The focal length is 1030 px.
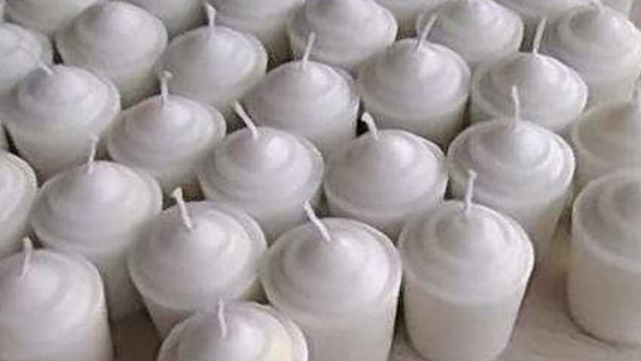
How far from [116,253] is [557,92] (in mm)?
227

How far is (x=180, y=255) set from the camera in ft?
1.42

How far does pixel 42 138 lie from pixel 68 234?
72 mm

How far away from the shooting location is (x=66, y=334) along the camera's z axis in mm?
423

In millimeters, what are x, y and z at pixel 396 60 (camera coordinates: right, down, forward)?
(38, -61, 523)

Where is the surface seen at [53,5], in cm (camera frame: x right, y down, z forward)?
(-15.1, -9.9, 59.0)

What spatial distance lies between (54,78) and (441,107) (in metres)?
0.19

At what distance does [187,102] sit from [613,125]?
20.4 centimetres

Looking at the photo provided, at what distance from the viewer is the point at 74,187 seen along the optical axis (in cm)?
46.6

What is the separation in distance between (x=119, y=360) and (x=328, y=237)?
12.0 centimetres

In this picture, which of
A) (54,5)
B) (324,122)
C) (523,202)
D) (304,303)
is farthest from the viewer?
(54,5)

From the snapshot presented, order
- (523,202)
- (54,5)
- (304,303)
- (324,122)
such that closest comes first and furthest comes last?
(304,303) → (523,202) → (324,122) → (54,5)

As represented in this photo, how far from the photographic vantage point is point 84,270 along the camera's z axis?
43.5 centimetres

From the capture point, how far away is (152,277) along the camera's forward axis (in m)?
0.44

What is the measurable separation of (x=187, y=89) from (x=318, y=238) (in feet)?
0.47

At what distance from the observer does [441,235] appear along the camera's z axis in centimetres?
43.7

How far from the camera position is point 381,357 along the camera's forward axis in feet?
1.51

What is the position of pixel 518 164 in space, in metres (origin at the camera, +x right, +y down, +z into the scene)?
(0.089, -0.007, 0.464)

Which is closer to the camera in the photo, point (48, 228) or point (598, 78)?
point (48, 228)

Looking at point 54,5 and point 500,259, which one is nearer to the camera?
point 500,259

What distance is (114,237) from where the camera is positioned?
46.0cm

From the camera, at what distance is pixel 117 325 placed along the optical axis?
1.566 ft
